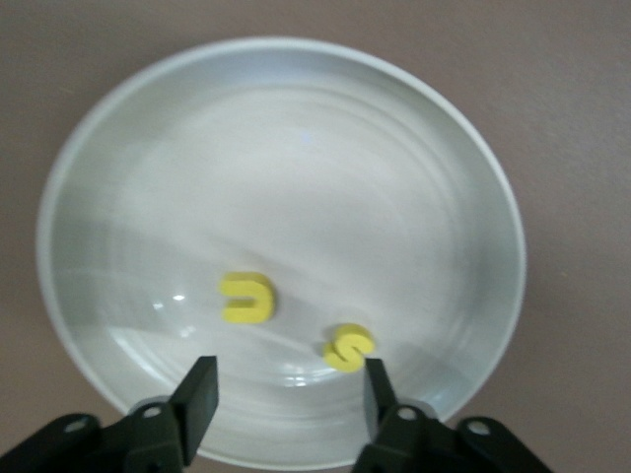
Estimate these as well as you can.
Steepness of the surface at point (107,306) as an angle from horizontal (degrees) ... 30
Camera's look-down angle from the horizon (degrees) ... 70
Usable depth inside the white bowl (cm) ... 2.2
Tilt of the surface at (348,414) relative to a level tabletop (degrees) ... 26
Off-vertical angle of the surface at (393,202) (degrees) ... 87
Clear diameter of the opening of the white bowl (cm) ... 18.9
